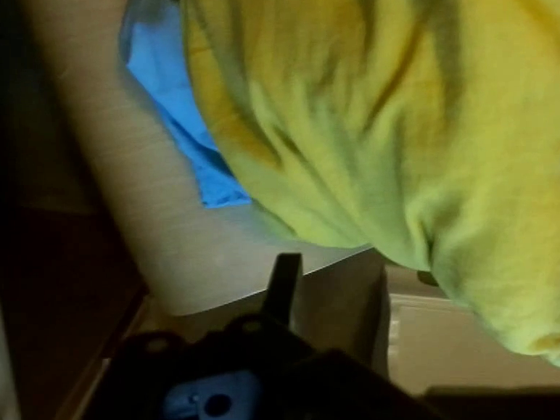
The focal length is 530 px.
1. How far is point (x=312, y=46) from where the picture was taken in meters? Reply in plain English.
It's about 0.342 m away.
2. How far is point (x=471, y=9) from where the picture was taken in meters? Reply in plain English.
It's about 0.267 m away.
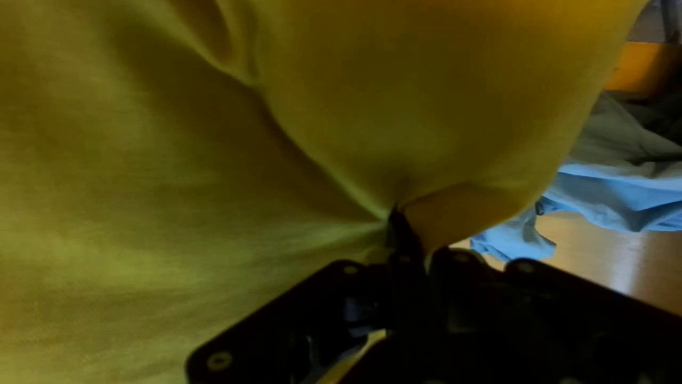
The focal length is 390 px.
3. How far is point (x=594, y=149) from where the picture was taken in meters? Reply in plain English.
It's about 0.390 m away.
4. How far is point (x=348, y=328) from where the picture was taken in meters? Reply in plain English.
It's about 0.123 m away.
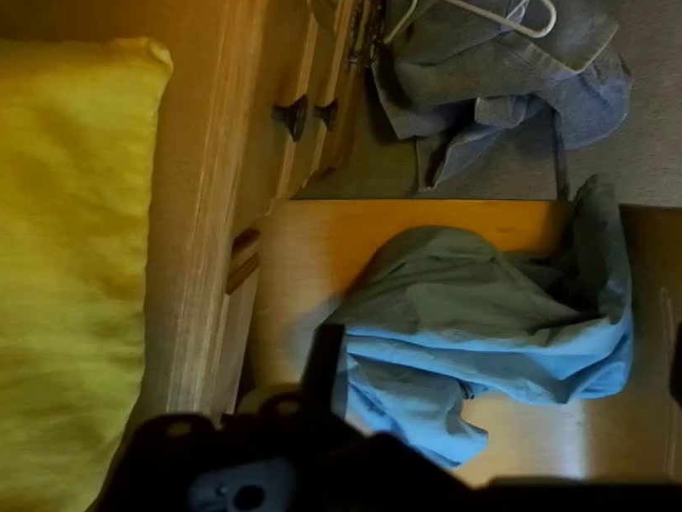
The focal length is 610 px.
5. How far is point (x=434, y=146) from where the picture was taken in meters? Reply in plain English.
It's about 0.975 m away.
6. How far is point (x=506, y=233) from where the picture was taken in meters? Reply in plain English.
It's about 0.643 m away.
